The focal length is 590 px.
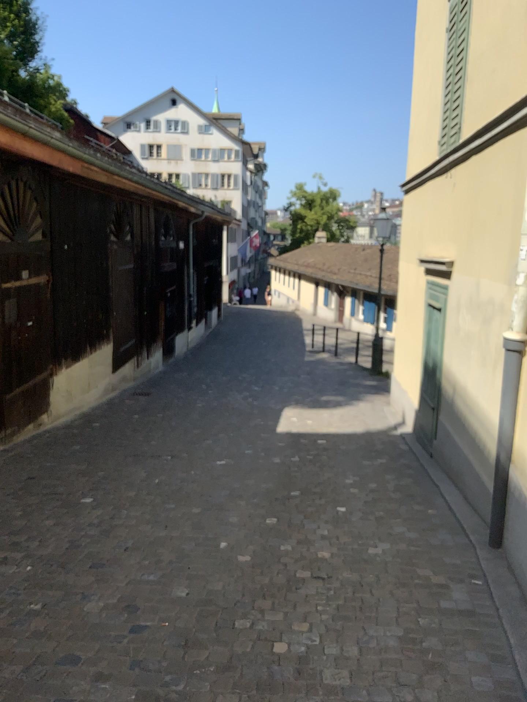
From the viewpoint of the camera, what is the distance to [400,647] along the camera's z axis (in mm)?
2689

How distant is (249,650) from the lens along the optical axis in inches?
106

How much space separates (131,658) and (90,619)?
17.0 inches

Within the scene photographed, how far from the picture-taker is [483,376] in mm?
4324

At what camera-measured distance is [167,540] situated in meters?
4.04

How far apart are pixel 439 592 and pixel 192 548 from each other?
158 cm

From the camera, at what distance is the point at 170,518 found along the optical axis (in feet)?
14.7

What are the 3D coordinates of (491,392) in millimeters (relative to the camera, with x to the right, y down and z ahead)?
(1577, 301, 4113)

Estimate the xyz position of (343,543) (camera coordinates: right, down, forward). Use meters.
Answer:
(0.53, 1.31, 3.98)

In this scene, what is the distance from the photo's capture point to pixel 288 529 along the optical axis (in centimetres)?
426

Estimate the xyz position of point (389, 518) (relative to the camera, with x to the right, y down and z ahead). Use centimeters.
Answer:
(95, 128, 447)

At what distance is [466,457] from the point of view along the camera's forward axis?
4.64m

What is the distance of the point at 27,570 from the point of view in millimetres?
3543

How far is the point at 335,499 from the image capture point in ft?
16.2

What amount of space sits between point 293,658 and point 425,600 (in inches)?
35.2
